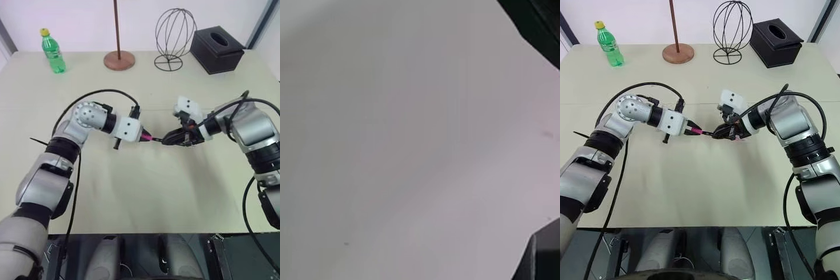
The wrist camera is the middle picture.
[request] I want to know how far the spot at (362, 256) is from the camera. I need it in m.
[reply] 0.187 meters
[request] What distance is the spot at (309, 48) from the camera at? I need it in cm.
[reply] 24.1 centimeters
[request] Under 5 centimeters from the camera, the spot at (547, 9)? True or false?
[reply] false
